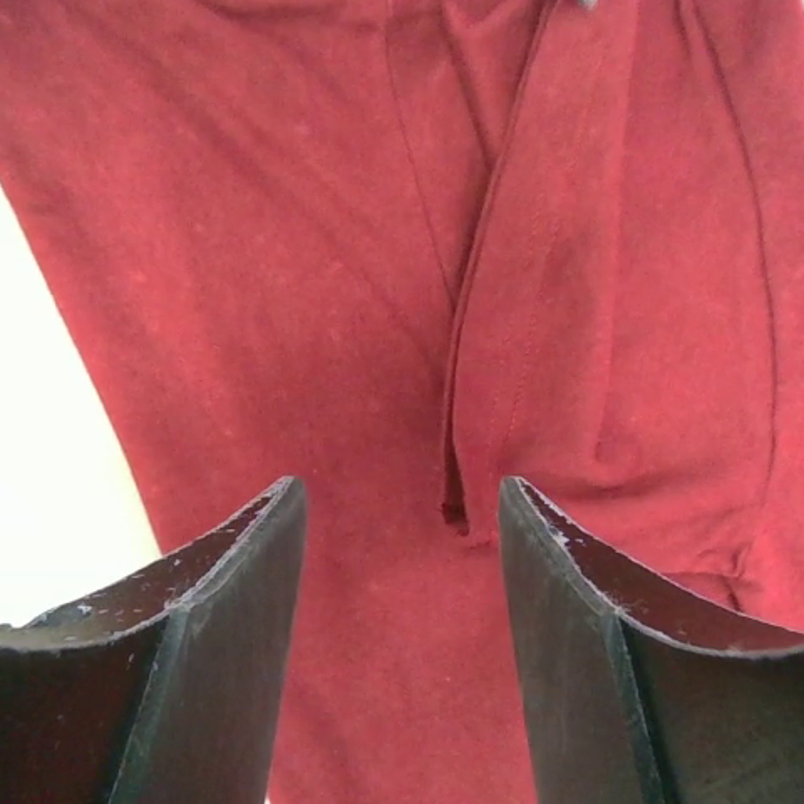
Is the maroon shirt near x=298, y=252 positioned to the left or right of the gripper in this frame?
left

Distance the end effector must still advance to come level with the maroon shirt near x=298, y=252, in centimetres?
7.9

